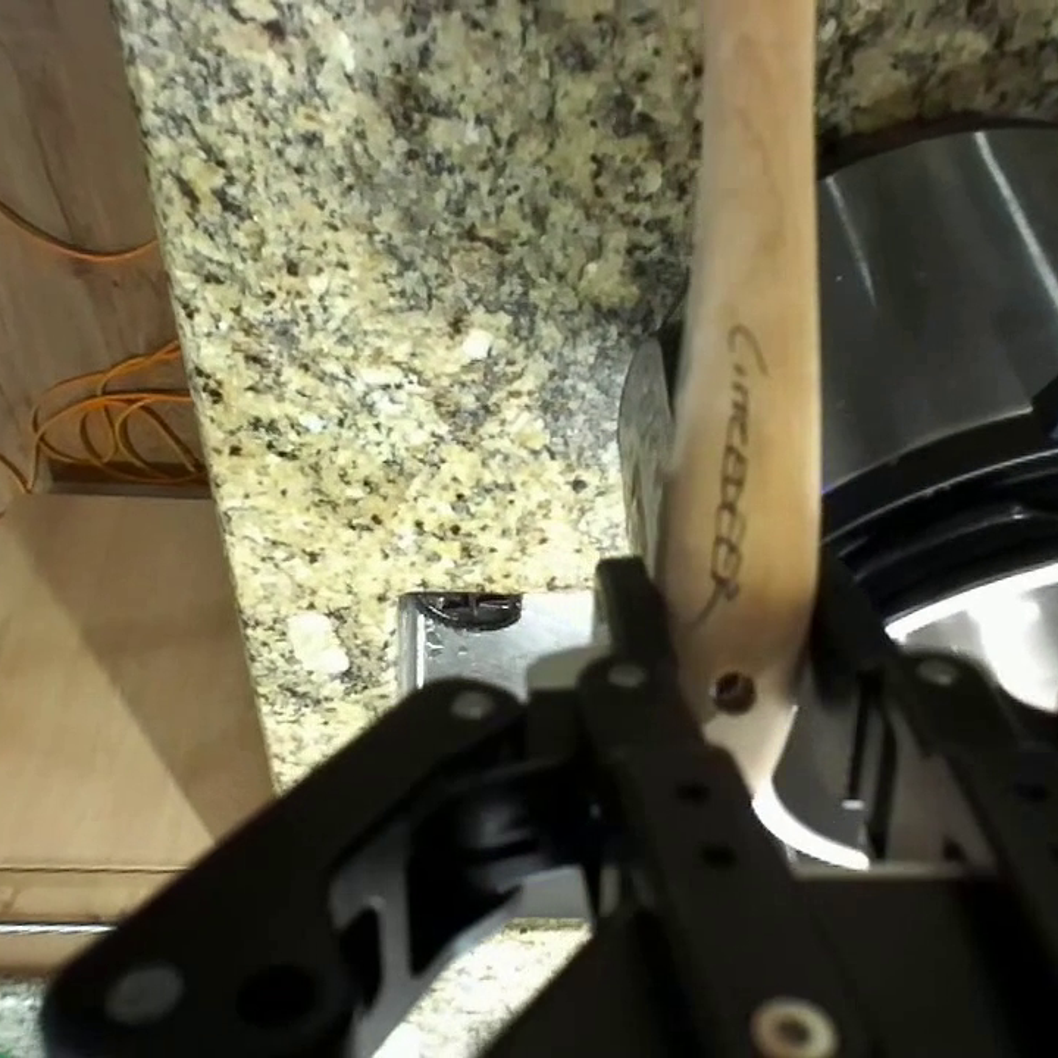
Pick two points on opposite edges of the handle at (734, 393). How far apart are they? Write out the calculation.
Physical size ≈ 2.0 cm
Opposite edges: (679, 391), (817, 396)
Apparent size = √((817 - 679)² + (396 - 391)²) = 138 px
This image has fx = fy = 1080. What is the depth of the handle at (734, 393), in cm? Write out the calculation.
Depth = focal length × physical size / apparent size = 1080 × 2.0 / 138 = 15.7 cm
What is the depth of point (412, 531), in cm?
58.4
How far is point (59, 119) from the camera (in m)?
1.324
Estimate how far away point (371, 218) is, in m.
0.440
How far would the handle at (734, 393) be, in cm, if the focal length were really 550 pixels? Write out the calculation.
Depth = focal length × physical size / apparent size = 550 × 2.0 / 138 = 8.0 cm
